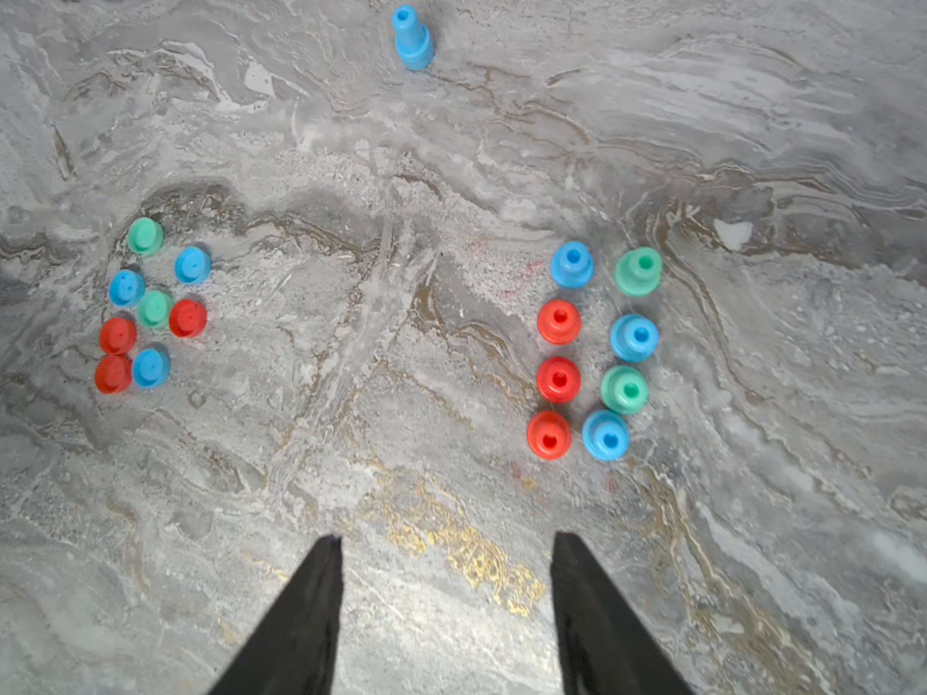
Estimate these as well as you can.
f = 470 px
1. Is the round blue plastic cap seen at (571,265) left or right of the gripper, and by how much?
Around 6.6cm to the right.
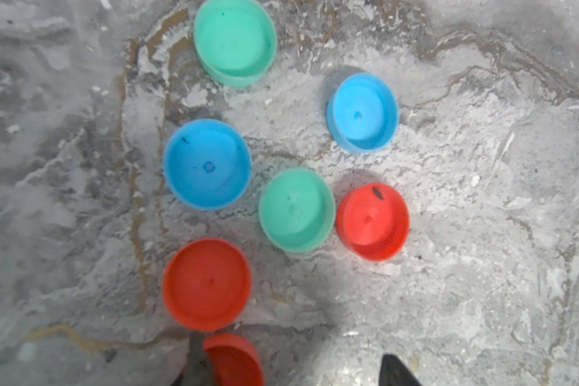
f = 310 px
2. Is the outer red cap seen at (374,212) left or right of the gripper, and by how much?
Around 2.9cm to the right.
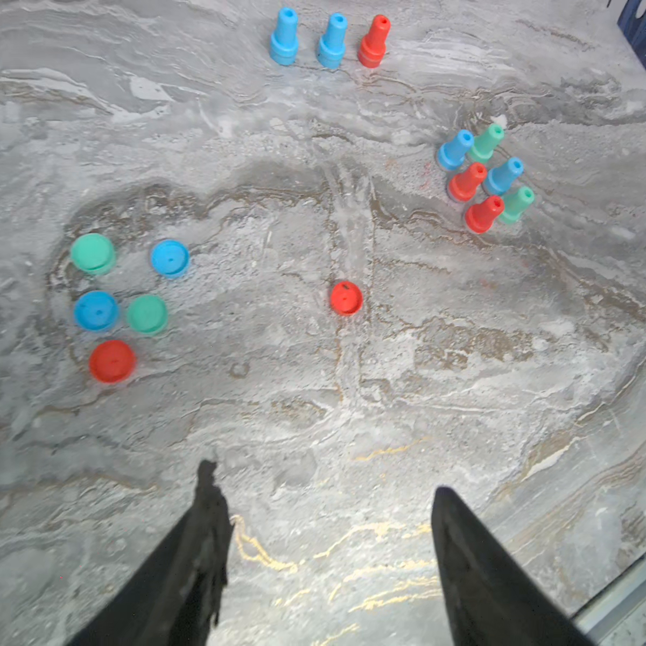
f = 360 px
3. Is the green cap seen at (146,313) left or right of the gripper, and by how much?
Around 12.7cm to the left.
